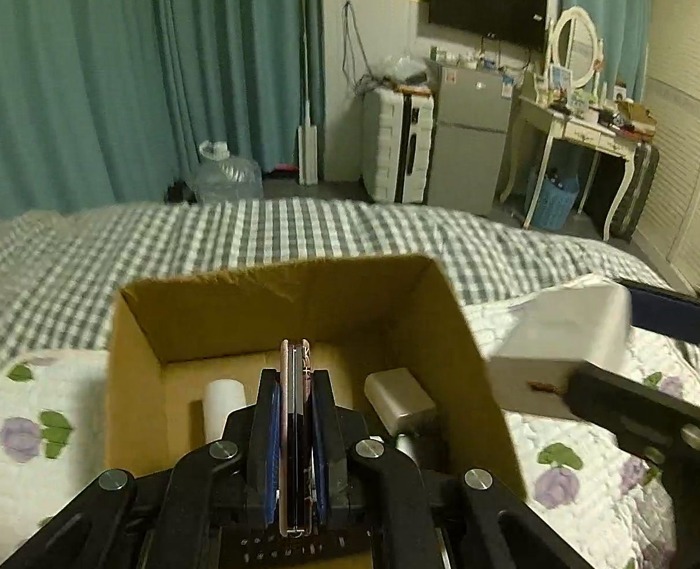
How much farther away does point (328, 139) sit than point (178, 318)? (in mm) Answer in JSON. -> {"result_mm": 1742}
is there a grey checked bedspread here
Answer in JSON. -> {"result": true}
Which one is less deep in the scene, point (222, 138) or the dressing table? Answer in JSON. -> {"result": "dressing table"}
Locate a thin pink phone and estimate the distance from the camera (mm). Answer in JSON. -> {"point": [292, 416], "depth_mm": 97}
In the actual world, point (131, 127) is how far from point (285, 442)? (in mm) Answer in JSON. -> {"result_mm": 1761}
